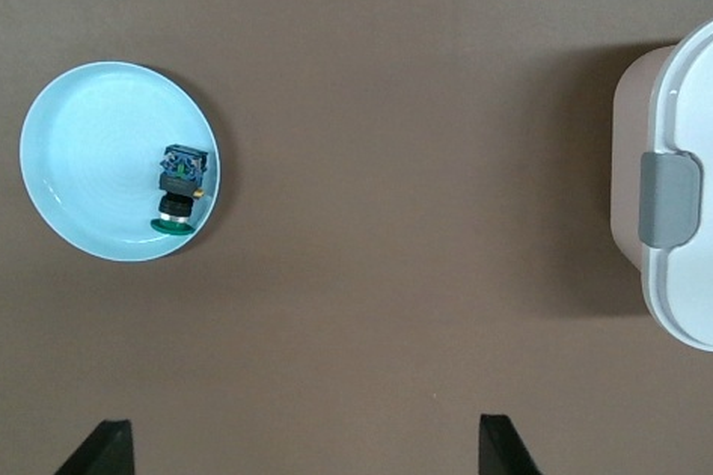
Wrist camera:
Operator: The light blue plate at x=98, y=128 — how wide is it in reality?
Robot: Roughly 18.6 centimetres.
